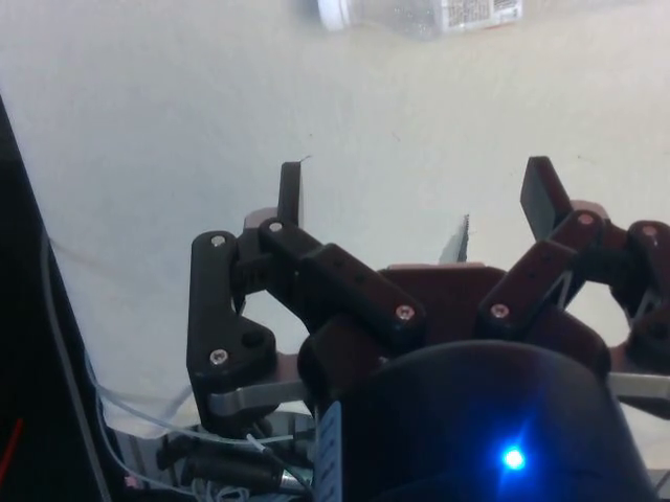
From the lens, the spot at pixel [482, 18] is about 384 millimeters away.
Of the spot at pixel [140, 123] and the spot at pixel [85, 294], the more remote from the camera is the spot at pixel [85, 294].
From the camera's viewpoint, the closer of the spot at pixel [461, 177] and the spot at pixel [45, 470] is the spot at pixel [461, 177].
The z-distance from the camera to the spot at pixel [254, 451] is 823 millimeters.
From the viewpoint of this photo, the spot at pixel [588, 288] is 626 millimeters away.
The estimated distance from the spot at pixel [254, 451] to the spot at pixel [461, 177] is 475 millimeters.
